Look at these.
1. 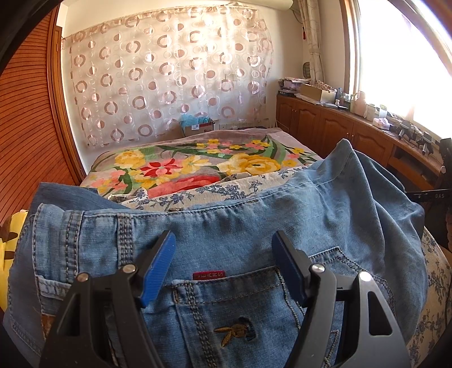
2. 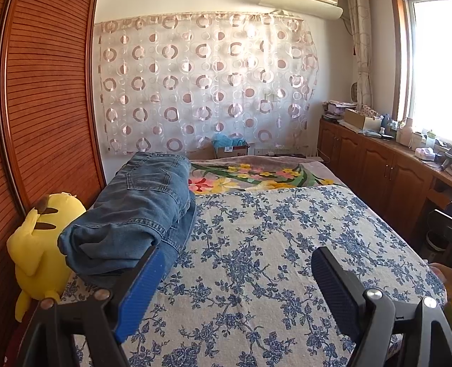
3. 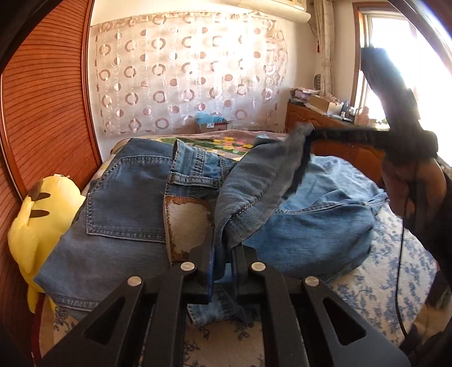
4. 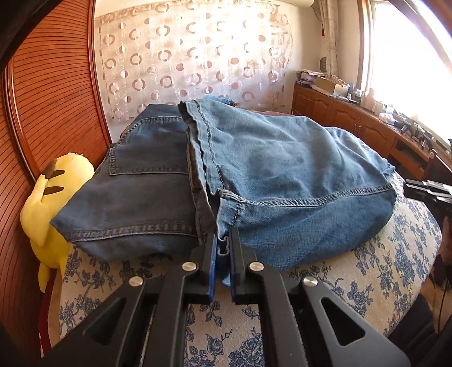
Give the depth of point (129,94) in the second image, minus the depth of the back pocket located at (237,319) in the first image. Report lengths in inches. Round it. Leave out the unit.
70
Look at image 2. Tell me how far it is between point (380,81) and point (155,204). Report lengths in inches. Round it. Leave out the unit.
91
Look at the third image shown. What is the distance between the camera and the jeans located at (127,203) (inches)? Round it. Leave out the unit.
7
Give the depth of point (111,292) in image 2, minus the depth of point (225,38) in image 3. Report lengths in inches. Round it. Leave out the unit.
-51
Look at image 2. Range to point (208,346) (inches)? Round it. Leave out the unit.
8
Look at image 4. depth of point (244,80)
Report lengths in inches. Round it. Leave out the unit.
69
